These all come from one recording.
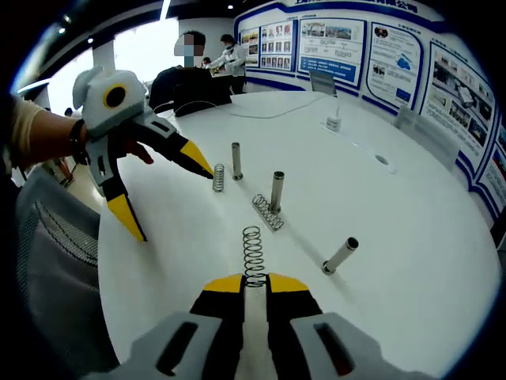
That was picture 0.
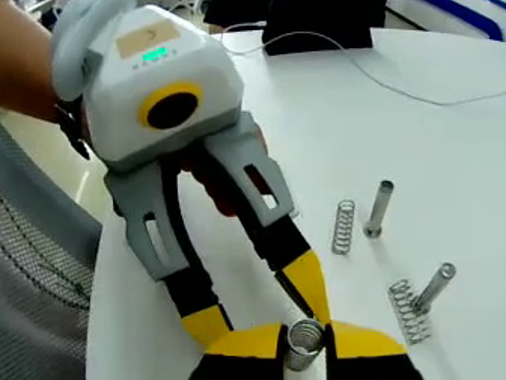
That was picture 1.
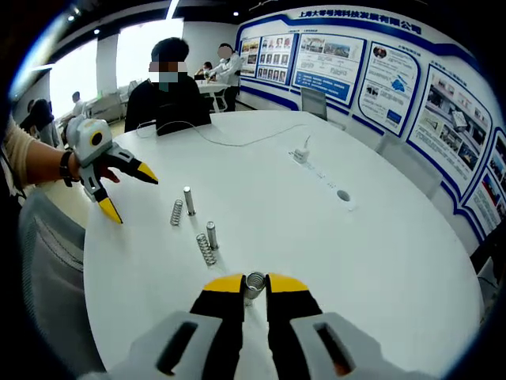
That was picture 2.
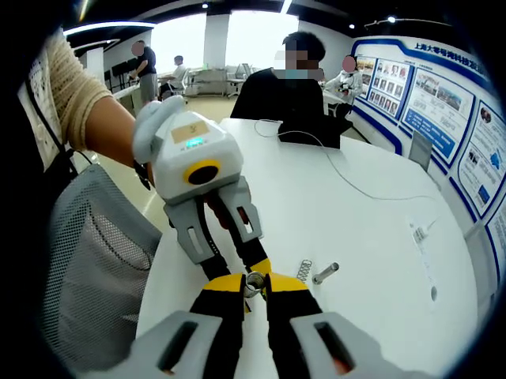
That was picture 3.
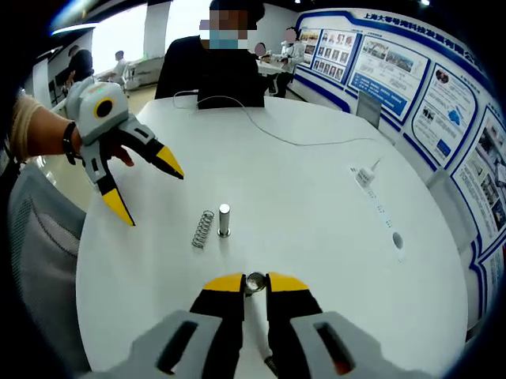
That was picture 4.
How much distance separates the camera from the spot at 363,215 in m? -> 0.282
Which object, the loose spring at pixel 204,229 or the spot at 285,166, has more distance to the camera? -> spot at 285,166
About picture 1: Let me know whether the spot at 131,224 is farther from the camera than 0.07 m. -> yes
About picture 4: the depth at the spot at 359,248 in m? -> 0.232
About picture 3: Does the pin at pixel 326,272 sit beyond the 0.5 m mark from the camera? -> no
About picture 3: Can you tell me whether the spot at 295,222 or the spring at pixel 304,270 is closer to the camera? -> spring at pixel 304,270
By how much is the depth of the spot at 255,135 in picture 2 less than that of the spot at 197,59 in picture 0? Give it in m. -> 2.428
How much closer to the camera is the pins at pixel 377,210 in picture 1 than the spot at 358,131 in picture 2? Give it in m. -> 1.484
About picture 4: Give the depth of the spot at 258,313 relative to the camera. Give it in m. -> 0.156
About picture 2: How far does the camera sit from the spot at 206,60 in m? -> 3.131
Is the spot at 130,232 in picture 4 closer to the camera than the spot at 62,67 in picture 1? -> no
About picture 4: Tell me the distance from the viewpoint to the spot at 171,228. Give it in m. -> 0.205
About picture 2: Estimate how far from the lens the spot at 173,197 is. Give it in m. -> 0.311
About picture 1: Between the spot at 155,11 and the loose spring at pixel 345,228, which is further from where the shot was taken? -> loose spring at pixel 345,228
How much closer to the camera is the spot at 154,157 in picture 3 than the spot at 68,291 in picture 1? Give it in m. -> 0.199
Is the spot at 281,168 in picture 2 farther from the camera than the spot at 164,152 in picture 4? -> yes
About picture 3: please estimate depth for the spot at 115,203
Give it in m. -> 0.168
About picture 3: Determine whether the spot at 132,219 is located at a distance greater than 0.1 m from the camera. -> yes
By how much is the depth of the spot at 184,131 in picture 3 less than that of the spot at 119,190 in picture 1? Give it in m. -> 0.059
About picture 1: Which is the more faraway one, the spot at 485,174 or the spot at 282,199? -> spot at 485,174
